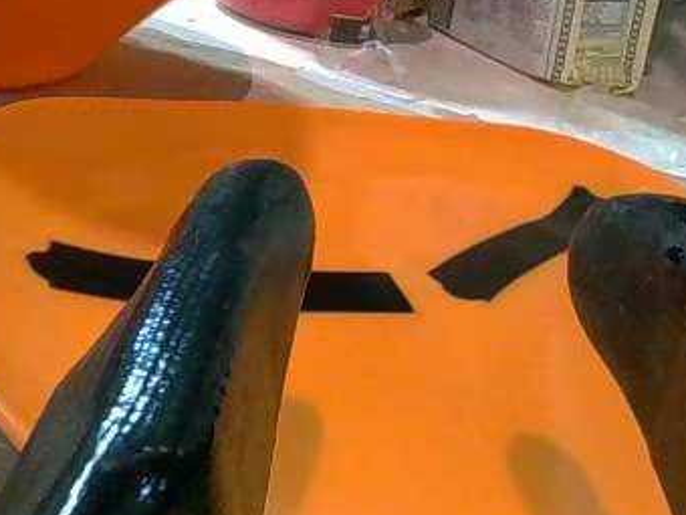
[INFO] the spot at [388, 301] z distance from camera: 0.19 metres
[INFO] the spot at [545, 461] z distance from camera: 0.15 metres
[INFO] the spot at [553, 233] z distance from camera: 0.25 metres
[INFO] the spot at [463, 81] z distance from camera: 0.44 metres
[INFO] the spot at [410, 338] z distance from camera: 0.18 metres
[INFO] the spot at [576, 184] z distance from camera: 0.28 metres
